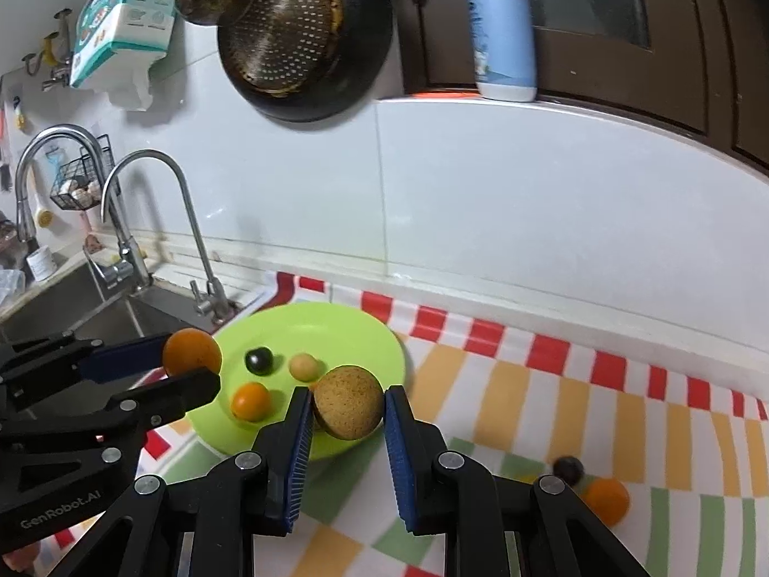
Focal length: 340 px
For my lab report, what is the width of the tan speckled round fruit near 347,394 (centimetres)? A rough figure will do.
2 centimetres

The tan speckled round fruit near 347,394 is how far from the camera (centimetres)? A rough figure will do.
11 centimetres

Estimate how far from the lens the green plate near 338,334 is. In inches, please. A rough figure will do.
15 inches

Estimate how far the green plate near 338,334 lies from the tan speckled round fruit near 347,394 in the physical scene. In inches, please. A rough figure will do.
10 inches

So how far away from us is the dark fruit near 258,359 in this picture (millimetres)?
323 millimetres

